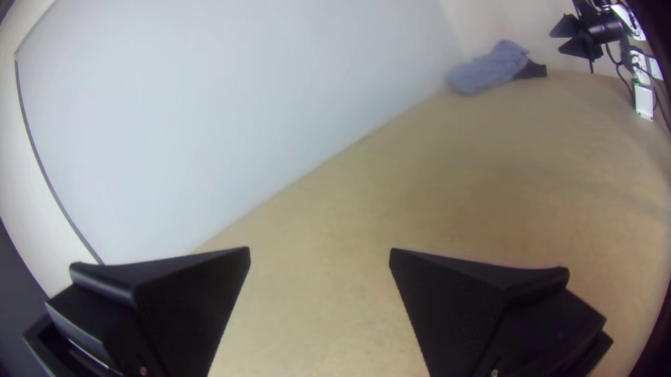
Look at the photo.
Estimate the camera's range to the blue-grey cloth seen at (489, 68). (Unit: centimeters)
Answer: Roughly 50.6 centimeters
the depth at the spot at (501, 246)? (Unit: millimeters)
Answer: Roughly 159 millimeters
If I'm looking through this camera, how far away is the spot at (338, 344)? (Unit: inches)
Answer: Roughly 6.5 inches
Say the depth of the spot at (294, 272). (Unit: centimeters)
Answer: Roughly 26.5 centimeters
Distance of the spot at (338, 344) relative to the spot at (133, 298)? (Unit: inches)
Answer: Roughly 6.6 inches
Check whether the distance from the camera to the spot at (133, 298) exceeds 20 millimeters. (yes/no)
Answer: Yes
